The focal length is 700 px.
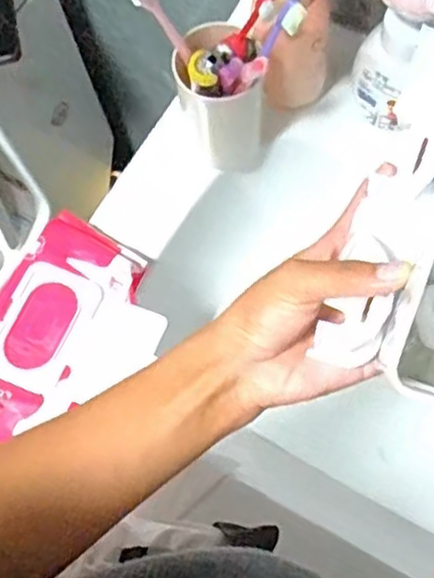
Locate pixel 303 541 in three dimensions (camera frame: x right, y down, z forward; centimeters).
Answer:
(6.6, 19.3, 52.5)

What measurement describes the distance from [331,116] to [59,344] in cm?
31.4

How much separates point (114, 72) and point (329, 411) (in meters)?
0.533

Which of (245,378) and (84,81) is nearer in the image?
(245,378)

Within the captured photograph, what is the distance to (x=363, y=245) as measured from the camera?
0.350m

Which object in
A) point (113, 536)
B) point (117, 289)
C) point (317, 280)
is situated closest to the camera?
point (317, 280)

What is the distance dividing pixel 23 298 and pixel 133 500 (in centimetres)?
23.9

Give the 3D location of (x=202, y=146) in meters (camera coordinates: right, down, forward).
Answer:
(-0.012, -0.125, 0.622)

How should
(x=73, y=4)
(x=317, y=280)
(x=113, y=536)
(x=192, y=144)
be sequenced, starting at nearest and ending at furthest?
(x=317, y=280) → (x=113, y=536) → (x=192, y=144) → (x=73, y=4)

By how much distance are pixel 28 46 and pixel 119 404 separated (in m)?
0.595

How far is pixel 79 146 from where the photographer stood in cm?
95.5

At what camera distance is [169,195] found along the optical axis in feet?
2.033

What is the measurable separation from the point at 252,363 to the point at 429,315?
0.302 ft

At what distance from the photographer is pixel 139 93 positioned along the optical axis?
3.083 ft

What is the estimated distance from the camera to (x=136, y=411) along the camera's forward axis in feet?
1.189

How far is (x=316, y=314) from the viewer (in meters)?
0.349

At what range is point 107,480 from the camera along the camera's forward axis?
34.9 cm

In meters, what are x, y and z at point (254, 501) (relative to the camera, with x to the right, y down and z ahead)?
(0.029, 0.165, 0.534)

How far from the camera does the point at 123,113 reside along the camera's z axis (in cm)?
96.2

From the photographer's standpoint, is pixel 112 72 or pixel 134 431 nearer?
pixel 134 431

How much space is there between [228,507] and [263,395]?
200mm

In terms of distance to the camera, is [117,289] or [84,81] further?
[84,81]

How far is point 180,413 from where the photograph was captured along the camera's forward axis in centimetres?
36.0
